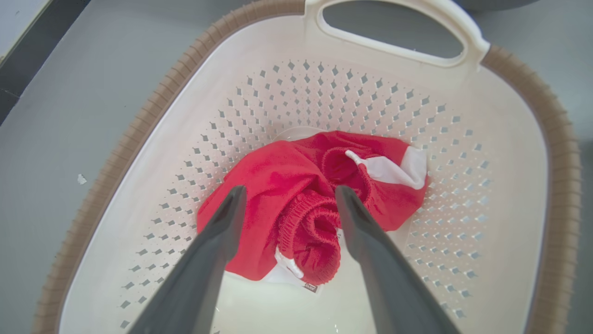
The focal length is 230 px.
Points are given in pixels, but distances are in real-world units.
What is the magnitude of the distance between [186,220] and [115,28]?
1.424 feet

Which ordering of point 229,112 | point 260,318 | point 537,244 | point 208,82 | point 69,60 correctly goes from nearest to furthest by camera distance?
1. point 537,244
2. point 208,82
3. point 229,112
4. point 260,318
5. point 69,60

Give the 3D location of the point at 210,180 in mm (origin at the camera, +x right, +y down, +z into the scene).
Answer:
(-77, 18, 207)

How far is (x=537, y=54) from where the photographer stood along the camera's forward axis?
1.001ft

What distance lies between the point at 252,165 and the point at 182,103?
0.248ft

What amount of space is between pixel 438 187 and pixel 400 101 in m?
0.084

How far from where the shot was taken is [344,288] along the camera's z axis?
0.228 meters

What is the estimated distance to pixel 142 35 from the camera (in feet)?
1.275

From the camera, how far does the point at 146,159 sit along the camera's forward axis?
0.146 m

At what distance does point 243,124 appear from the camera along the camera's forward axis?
0.215 m

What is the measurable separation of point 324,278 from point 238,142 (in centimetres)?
14.3

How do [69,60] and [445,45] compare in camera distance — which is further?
[69,60]

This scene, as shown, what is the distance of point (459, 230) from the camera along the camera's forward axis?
15.9 centimetres

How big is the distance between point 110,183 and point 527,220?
0.229 m

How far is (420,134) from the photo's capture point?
0.197m

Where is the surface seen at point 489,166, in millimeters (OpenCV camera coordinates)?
(128, 4, 145)

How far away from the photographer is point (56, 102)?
35.8cm

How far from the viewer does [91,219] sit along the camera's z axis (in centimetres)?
12.5

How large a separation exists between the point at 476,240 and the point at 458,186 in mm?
46

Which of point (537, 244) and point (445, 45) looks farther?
point (445, 45)

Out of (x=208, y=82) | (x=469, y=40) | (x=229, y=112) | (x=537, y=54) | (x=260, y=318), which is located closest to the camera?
(x=469, y=40)

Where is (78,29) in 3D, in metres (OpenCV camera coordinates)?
(-0.412, -0.252, 0.407)
